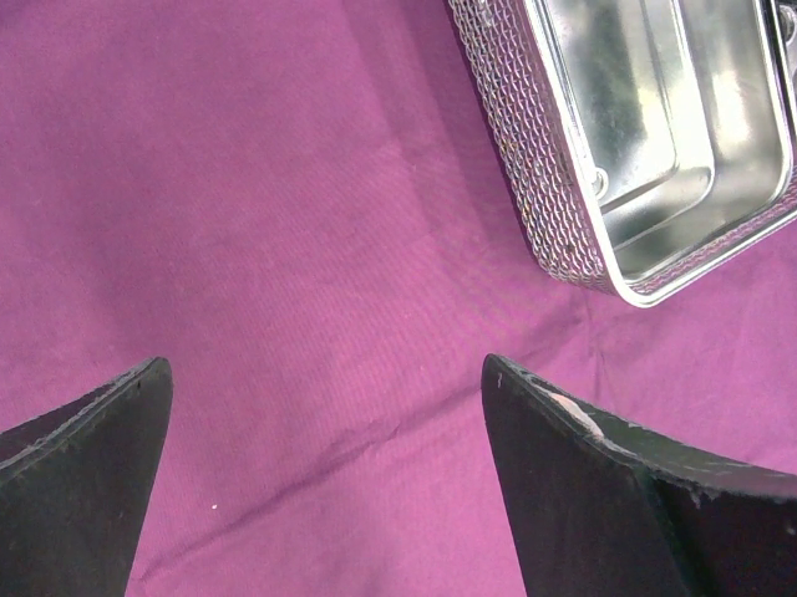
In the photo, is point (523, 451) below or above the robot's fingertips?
Point (523, 451) appears below the robot's fingertips in the photo.
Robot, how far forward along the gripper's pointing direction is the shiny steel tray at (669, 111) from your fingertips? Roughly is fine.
Looks like 23cm.
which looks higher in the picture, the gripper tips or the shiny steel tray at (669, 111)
In the picture, the shiny steel tray at (669, 111) appears higher than the gripper tips.
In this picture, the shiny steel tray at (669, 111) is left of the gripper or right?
Hmm, right.
